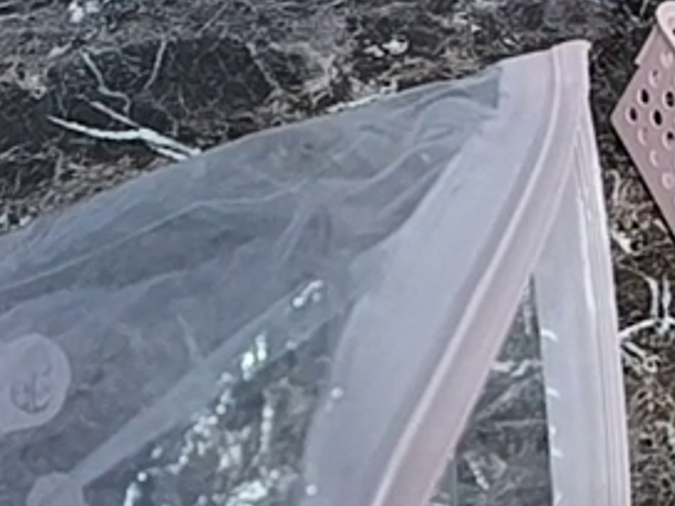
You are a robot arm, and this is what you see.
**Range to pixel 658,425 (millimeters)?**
381 millimeters

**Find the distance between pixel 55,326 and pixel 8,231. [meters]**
0.058 meters

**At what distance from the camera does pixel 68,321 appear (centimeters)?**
33.2 centimeters

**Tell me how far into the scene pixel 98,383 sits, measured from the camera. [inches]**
12.5 inches

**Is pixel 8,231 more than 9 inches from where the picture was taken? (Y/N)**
Y

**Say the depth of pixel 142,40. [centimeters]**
43.4 centimeters

